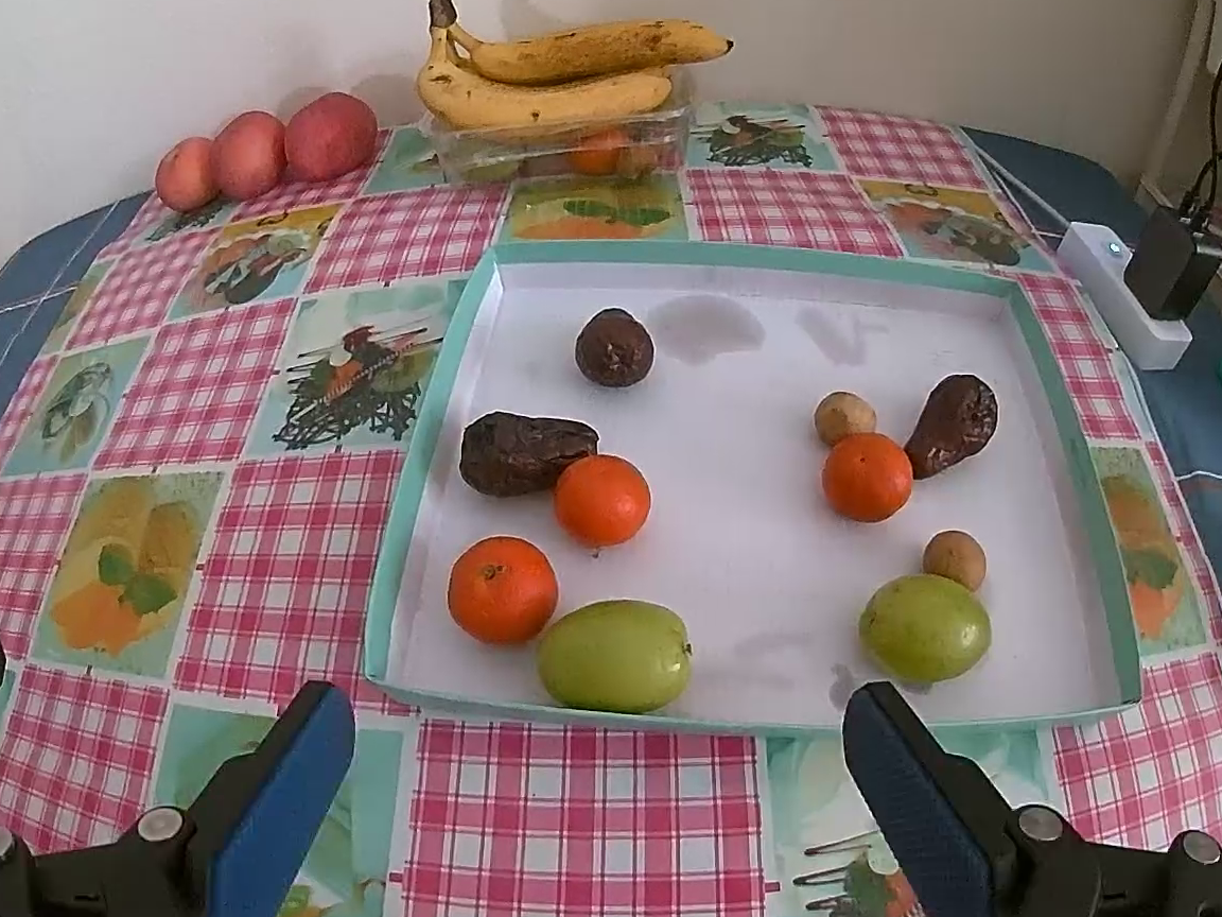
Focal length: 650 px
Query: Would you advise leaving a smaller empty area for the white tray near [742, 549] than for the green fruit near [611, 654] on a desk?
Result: no
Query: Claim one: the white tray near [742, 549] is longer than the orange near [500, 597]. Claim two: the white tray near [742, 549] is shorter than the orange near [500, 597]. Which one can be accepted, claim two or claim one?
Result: claim one
